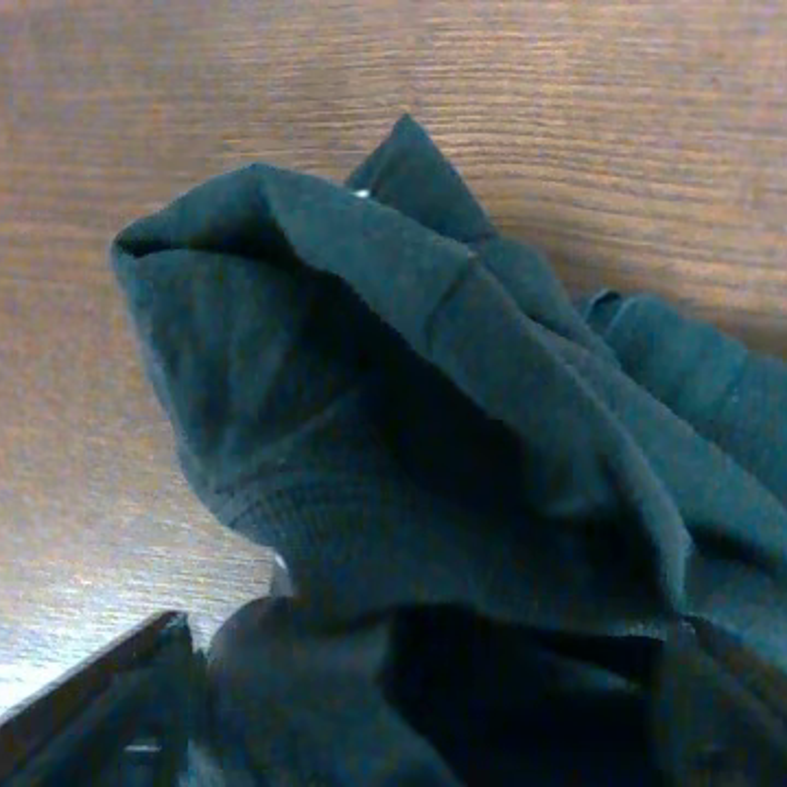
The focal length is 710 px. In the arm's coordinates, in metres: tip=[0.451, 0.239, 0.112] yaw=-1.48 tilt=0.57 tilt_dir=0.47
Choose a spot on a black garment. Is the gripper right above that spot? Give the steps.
Black garment: at (536, 479)
Going straight down, the gripper lands at: (440, 634)
Error right in the image ≈ 0.013 m
Error up in the image ≈ 0.023 m
Image right, in the arm's axes = (cos(yaw), sin(yaw)) = (cos(-1.48), sin(-1.48)) = (0.091, -0.996)
Image up, in the arm's axes = (-sin(yaw), cos(yaw)) = (0.996, 0.091)
Move = error right × image right + error up × image up = 0.013 × (0.091, -0.996) + 0.023 × (0.996, 0.091) = (0.024, -0.011) m
New position = tip + move = (0.451, 0.239) + (0.024, -0.011) = (0.475, 0.228) m
Length of the move = √(0.024² + (-0.011)²) = 0.026 m
Lined up (within 0.02 m)? 0.026 ≥ 0.02, so no
